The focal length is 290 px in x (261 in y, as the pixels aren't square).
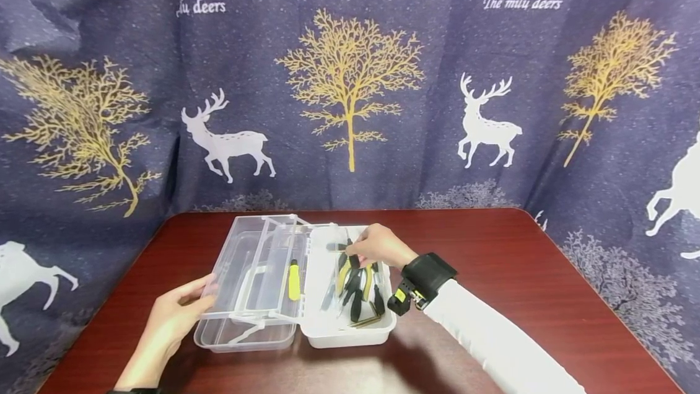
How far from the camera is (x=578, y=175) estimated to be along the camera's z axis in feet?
2.13

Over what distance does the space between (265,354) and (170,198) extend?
50.9cm

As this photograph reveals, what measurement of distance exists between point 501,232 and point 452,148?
30.1 cm

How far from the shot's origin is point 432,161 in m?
0.73

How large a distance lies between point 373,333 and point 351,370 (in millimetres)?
72

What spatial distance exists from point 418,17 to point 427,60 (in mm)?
83

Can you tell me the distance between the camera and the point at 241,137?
2.207ft

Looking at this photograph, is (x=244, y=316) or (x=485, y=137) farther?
(x=485, y=137)

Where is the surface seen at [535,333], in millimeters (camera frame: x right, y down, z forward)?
(338, 276, 511)

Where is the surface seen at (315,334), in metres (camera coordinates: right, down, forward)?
(-0.057, 0.259, 0.499)

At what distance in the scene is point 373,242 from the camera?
45.1 cm

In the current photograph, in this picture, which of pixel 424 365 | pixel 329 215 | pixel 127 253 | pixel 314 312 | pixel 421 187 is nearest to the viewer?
pixel 424 365

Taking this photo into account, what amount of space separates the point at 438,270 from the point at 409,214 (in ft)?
1.55

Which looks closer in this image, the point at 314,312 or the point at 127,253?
the point at 314,312

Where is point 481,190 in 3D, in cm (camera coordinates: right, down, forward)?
(37.1, -2.1, 80.0)

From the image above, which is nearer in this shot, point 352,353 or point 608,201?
point 352,353

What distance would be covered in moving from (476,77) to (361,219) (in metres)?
0.51

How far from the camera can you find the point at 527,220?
0.81 metres

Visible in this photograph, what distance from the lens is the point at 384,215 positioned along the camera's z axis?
0.85m

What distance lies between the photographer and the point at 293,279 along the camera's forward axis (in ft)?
1.78

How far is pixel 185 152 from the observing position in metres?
0.66

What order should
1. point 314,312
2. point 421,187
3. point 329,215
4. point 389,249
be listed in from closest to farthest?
point 389,249, point 314,312, point 421,187, point 329,215

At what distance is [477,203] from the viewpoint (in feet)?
2.71
